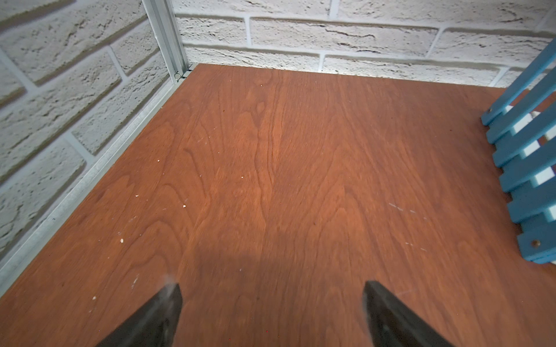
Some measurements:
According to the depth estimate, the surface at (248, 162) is 9.0 inches from the camera.
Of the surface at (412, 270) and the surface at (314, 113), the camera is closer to the surface at (412, 270).
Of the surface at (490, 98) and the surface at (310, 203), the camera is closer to the surface at (310, 203).
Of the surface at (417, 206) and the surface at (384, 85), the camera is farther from the surface at (384, 85).
